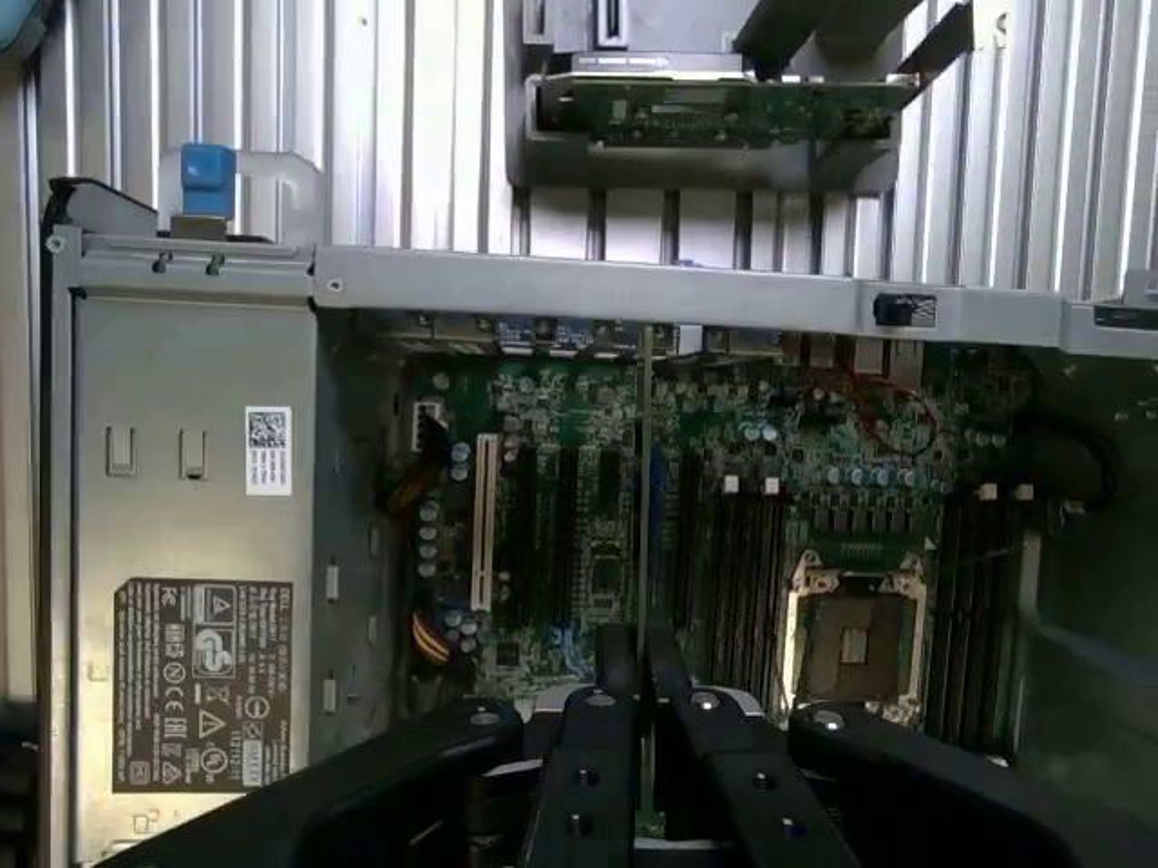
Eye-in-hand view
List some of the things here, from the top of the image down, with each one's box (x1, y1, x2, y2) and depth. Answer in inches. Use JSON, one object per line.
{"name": "open metal computer case", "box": [40, 183, 1158, 863], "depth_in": 8.1}
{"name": "green computer motherboard", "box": [403, 336, 1031, 722], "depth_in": 14.4}

